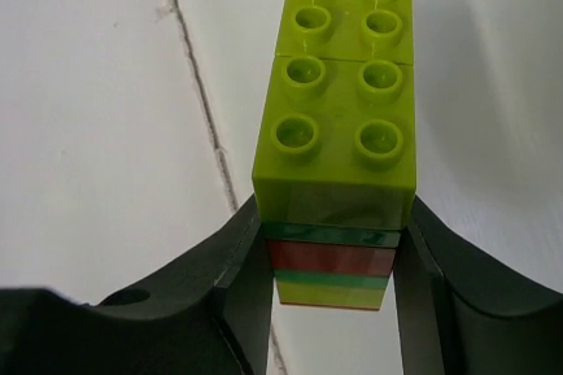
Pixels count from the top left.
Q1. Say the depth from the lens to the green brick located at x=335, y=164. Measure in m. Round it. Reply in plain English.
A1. Seen from the camera, the green brick located at x=335, y=164 lies at a depth of 0.10 metres.

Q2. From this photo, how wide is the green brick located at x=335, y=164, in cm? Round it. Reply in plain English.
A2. Edge to edge, the green brick located at x=335, y=164 spans 3 centimetres.

